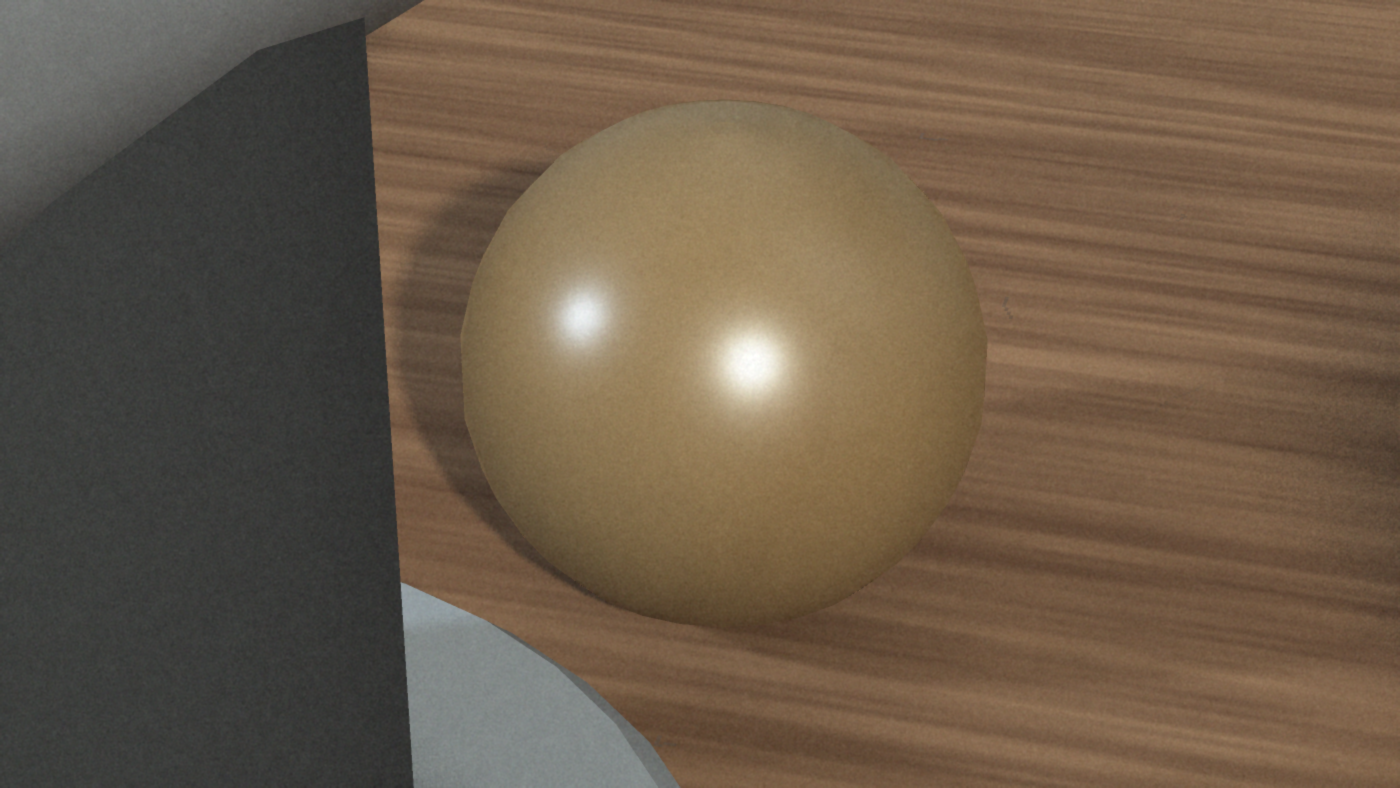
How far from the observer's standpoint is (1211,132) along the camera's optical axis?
51.2 cm

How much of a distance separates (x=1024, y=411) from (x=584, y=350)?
10.2 cm

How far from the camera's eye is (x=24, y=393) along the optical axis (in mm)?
216

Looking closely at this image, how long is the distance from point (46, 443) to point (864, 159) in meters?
0.168

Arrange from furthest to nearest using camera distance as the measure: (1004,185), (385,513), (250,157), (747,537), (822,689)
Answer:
1. (1004,185)
2. (822,689)
3. (747,537)
4. (385,513)
5. (250,157)

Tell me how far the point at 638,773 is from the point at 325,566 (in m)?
0.074

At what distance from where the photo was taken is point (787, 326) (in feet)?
1.153

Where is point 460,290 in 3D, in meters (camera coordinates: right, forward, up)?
(-0.037, 0.467, 0.016)

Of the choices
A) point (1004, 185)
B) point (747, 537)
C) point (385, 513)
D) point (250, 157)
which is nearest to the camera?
point (250, 157)

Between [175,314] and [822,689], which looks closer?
[175,314]

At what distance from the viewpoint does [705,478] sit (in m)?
0.353

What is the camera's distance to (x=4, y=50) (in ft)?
0.596

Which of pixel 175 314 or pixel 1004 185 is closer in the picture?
pixel 175 314

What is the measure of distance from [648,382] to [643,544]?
0.021m

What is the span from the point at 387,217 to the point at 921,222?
0.141 metres

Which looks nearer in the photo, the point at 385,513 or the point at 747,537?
the point at 385,513

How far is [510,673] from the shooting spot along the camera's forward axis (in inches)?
12.85

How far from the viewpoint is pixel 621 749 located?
0.315 meters

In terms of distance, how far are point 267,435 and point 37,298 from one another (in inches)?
1.06

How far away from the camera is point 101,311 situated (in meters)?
0.216

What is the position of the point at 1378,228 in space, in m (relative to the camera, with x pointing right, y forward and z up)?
(0.108, 0.483, 0.026)

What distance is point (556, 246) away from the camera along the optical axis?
361mm

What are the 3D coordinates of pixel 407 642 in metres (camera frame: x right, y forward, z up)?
(-0.032, 0.331, -0.027)
